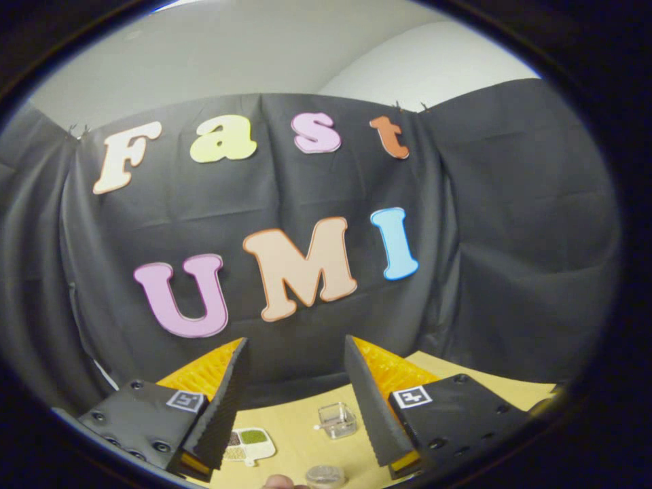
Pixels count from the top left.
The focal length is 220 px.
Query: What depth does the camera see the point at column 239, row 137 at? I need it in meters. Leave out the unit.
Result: 0.648
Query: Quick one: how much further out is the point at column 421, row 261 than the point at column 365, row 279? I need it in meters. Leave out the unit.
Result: 0.121
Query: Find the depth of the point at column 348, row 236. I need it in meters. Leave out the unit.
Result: 0.744
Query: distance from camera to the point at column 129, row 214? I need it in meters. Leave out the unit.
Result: 0.479
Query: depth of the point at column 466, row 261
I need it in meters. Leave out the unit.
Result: 0.968
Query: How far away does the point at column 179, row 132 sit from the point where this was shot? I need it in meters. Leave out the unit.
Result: 0.566
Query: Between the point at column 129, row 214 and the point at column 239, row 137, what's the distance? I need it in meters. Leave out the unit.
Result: 0.473
